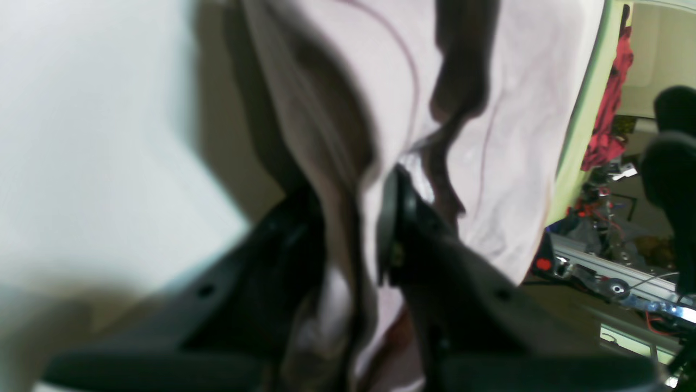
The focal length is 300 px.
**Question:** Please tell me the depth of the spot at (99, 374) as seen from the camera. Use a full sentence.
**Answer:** The estimated depth of the spot at (99, 374) from the camera is 40 mm.

